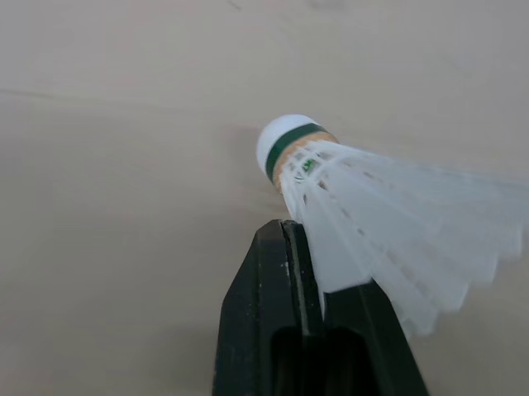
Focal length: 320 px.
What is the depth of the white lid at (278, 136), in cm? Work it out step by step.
Real span ~ 2.3 cm
Edge pixels: (257, 157), (302, 115)
Span in pixels = sqrt((302 - 257)**2 + (157 - 115)**2) = 62 px
Distance from the camera = focal length * real span / span in pixels = 320 * 2.3 / 62 = 11.9 cm
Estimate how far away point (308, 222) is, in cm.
8.2
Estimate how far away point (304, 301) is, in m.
0.06
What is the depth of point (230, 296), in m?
0.06
